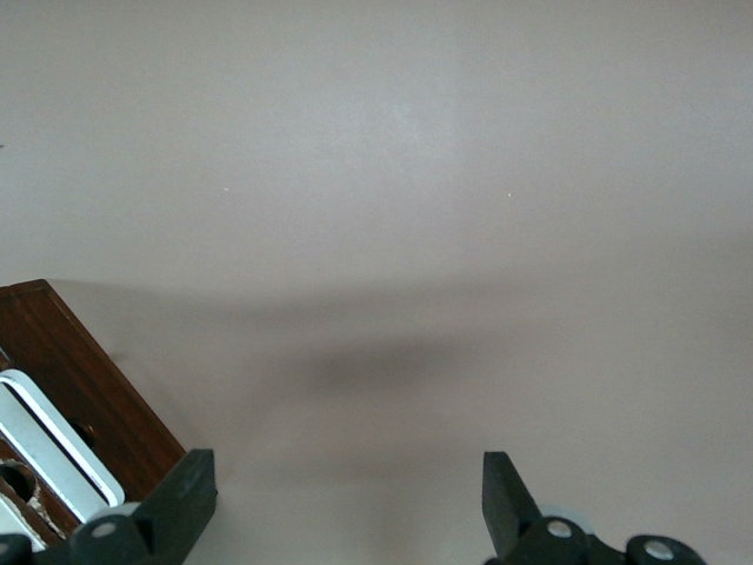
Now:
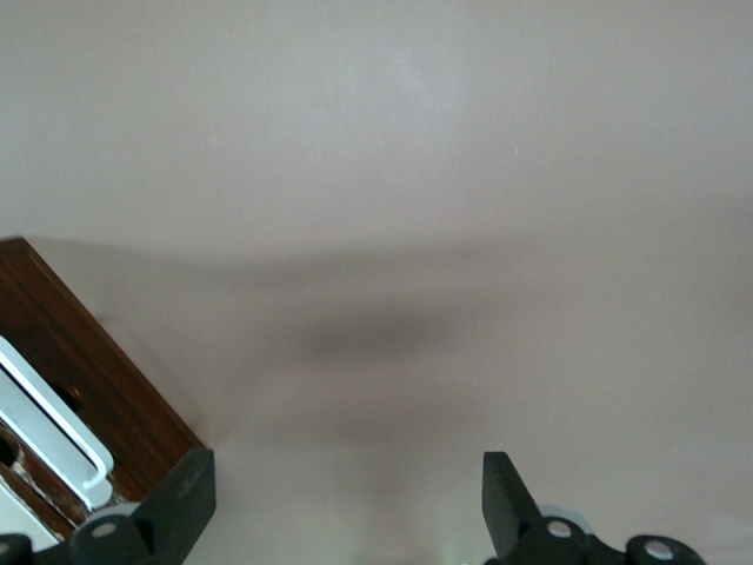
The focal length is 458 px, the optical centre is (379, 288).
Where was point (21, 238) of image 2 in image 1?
[43, 280]
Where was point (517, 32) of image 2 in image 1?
[505, 88]
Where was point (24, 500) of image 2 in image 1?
[38, 534]
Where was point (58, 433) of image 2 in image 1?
[73, 468]
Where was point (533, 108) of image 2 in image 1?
[523, 155]
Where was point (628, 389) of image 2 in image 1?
[628, 421]
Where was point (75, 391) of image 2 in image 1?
[89, 427]
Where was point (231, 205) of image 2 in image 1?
[241, 247]
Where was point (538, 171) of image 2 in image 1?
[530, 212]
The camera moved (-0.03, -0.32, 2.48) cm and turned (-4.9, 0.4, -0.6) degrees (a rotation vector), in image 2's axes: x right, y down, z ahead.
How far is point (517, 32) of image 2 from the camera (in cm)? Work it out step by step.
Same point in image 1: (505, 88)
Lens distortion: small
Without the rotation = (505, 88) rotated by (4.9, -0.4, 0.6) degrees = (509, 41)
Parallax in y = 41 - 32 = 9 px, too small to triangulate
Depth by eye ~ 46.6 cm
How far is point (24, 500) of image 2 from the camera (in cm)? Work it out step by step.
Same point in image 1: (38, 534)
Lens distortion: small
Without the rotation = (38, 534) rotated by (4.9, -0.4, 0.6) degrees = (45, 483)
Parallax in x = 45 - 24 = 21 px
Pixels from centre = 45 - 379 = -334 px
Depth = (focal length * move right - pixels from centre * move ahead) / parallax = (458 * (-0.03) - (-334) * 2.48) / 21 = (-13.74 - (-828.32)) / 21 = 814.58 / 21 = 38.8 cm
